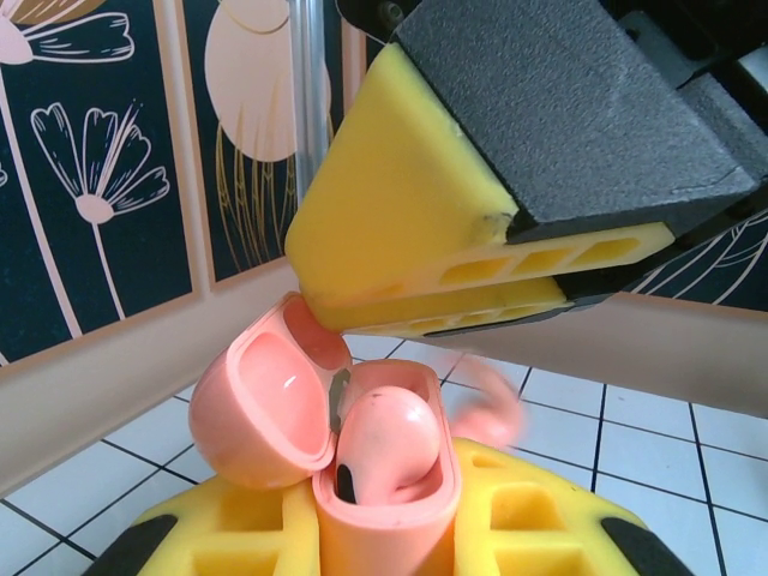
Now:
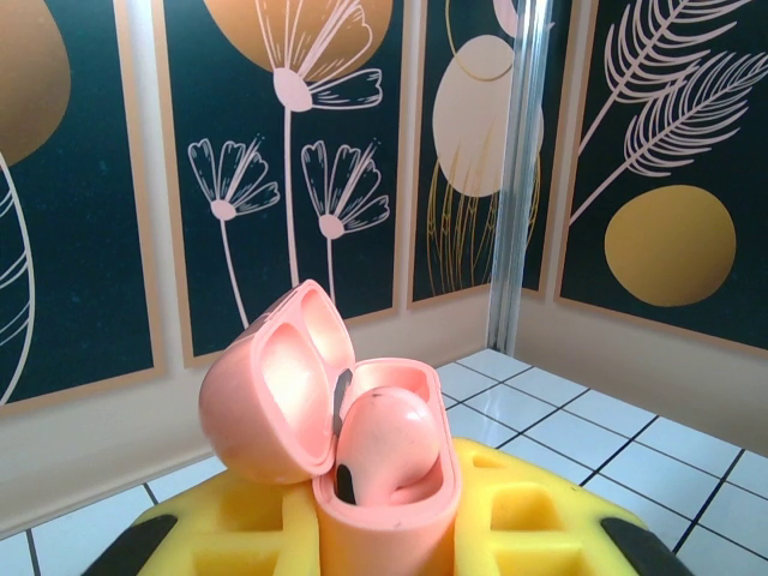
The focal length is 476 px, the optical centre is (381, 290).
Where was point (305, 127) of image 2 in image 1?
[29, 85]
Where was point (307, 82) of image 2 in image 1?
[19, 24]
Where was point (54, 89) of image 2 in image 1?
out of view
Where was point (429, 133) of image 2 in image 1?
[203, 93]
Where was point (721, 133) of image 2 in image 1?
hidden
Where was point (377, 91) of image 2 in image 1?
[126, 42]
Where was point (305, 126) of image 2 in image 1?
[28, 84]
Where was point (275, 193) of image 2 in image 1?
[1, 173]
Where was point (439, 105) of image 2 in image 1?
[211, 59]
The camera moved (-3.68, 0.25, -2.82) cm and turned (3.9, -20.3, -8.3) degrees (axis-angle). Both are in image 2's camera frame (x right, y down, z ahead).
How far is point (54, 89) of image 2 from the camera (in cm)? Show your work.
Same point in image 1: out of view, so can't triangulate
Estimated depth ≈ 40.3 cm
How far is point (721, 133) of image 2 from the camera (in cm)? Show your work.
Same point in image 1: hidden, so can't triangulate
Estimated depth ≈ 62.4 cm
